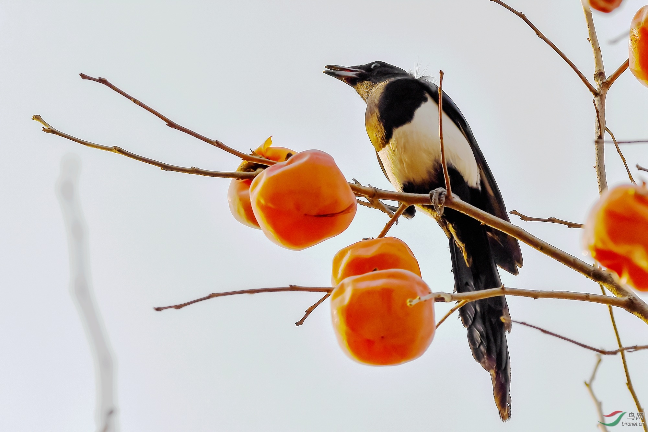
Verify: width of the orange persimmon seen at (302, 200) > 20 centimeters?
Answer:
nope
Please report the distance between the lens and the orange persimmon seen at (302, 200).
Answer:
24.6 inches
